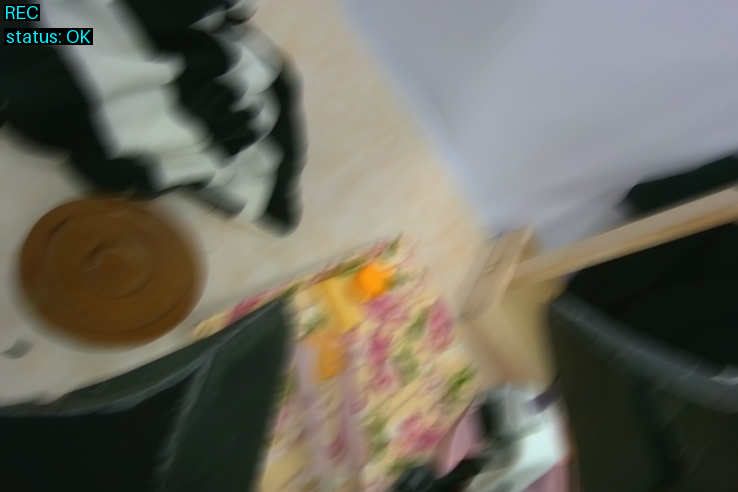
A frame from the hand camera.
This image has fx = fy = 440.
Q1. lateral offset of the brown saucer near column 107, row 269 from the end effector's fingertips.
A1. left by 21.1 cm

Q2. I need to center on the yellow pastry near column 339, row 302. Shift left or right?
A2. left

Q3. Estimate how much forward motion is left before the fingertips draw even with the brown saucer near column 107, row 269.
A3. 10.0 cm

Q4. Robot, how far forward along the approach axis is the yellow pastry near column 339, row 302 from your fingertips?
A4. 15.6 cm

